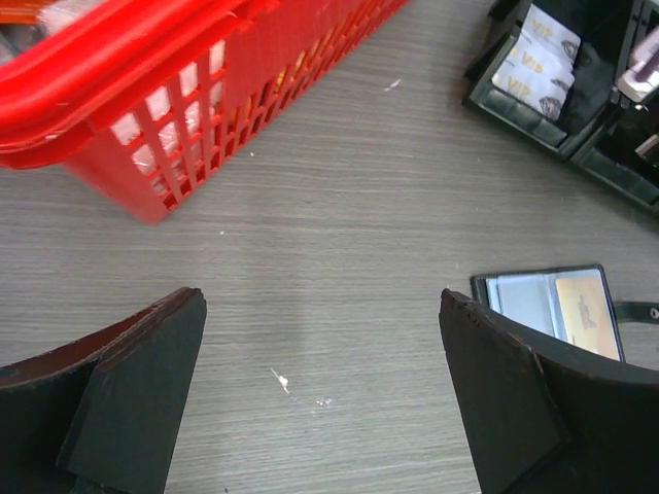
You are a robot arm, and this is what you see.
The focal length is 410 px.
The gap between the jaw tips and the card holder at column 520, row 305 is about 286 mm.
